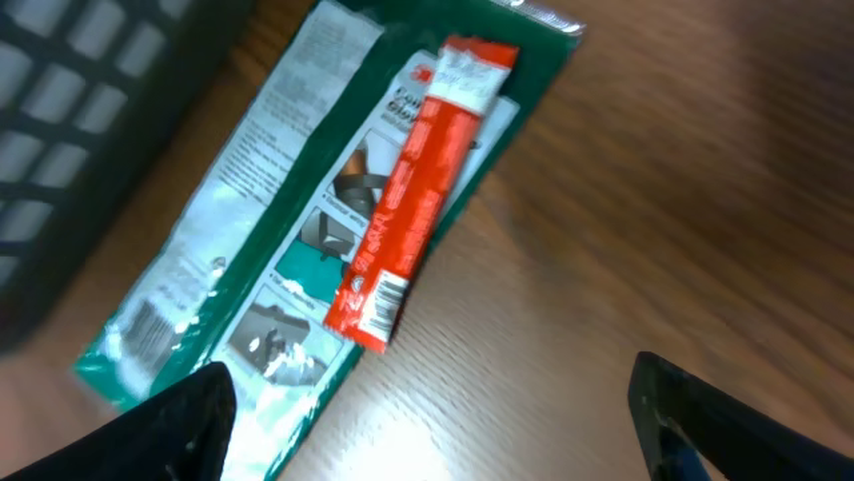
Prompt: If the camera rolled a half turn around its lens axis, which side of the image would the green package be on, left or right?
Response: right

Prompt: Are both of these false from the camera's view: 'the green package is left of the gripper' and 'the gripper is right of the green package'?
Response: no

